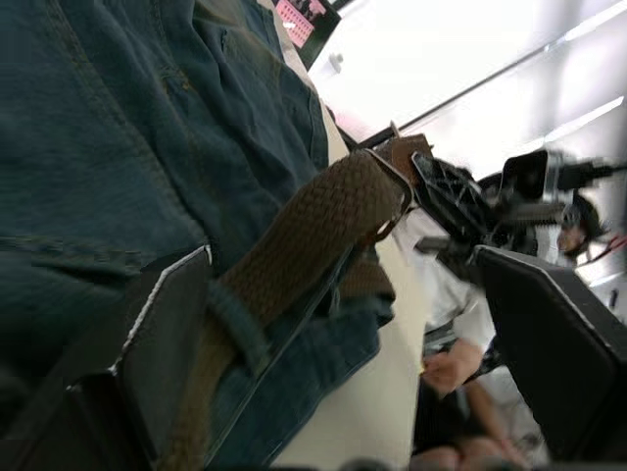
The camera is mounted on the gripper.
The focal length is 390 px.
Question: Can you tell how far the spot at pixel (x=169, y=201) is from the camera in cm?
Answer: ~18.3cm

Question: Can you tell how far the spot at pixel (x=145, y=64) is from the camera in cm?
Answer: ~20.4cm

Question: Can you tell how far the spot at pixel (x=134, y=102) is from the camera in cm?
Answer: ~18.6cm

Question: Can you tell how far the spot at pixel (x=67, y=119) is from the camera in cm?
Answer: ~14.9cm

Question: Can you tell how far the spot at pixel (x=232, y=66) is from the camera in cm?
Answer: ~32.8cm

